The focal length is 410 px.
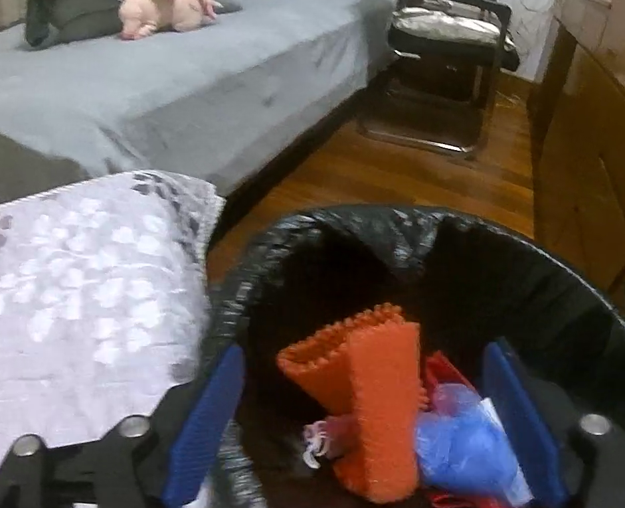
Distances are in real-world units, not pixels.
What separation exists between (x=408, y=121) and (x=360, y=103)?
9.31 inches

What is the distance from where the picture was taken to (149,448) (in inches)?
2.89

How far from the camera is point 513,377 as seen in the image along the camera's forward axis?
0.305 ft

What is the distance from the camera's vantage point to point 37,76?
2.571 feet

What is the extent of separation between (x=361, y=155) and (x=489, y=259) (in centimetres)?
114.4

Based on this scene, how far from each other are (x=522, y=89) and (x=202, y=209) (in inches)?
86.99

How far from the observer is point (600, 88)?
78.0cm

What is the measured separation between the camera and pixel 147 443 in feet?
0.242

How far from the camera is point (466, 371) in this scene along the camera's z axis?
1.187 feet

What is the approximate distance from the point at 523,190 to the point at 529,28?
3.725 feet

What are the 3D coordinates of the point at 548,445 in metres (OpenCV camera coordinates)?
(0.047, 0.040, 0.067)

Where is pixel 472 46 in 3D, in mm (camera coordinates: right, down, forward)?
(528, -705, 1174)

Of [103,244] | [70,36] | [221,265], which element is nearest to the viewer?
[103,244]

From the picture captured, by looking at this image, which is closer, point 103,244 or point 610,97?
point 103,244

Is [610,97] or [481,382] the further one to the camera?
[610,97]

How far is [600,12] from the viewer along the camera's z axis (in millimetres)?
831

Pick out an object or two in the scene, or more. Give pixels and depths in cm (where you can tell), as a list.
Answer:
- black-lined trash bin (616, 309): 27.3 cm
- crumpled blue plastic bag (463, 455): 27.2 cm
- orange foam net (377, 415)

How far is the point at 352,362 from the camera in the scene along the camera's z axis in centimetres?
28.0
